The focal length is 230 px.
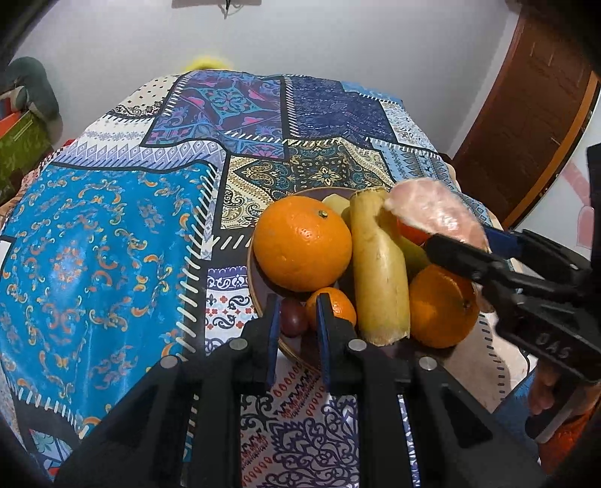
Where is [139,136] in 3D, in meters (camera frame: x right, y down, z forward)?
(-0.207, -0.136, 0.221)

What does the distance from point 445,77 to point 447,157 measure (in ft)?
2.861

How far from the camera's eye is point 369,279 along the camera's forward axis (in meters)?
0.135

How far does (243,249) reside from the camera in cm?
17.7

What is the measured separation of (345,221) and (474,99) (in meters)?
2.222

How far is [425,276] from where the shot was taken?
5.41 inches

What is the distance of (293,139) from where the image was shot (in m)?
0.307

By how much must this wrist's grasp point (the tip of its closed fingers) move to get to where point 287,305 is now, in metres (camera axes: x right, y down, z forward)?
(-0.008, 0.003, 0.003)

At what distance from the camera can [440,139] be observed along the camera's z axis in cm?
162.4

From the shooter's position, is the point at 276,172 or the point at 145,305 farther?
the point at 276,172

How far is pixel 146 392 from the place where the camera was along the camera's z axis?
4.7cm

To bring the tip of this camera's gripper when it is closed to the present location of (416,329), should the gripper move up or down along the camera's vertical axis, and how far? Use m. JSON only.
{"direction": "down", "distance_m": 0.023}

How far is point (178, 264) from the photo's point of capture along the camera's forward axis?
0.483 ft

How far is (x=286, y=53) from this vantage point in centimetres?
86.3

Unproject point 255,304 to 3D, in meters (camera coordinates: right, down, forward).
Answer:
(-0.029, 0.039, 0.139)

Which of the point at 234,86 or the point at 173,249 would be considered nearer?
the point at 173,249

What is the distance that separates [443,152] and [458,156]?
0.174 metres

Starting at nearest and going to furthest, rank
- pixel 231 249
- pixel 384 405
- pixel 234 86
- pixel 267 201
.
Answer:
1. pixel 384 405
2. pixel 231 249
3. pixel 267 201
4. pixel 234 86

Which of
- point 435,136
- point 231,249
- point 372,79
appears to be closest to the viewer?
point 231,249

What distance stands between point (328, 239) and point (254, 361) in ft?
0.279

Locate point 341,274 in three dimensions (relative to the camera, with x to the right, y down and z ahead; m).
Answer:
(0.026, 0.021, 0.148)

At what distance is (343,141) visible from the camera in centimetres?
31.3

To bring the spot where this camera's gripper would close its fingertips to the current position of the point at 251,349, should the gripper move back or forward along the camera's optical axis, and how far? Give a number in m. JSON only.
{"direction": "back", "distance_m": 0.055}

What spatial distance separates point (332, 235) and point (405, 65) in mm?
1533

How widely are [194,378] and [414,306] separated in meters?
0.131

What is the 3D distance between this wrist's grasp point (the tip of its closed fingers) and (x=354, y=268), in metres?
0.043
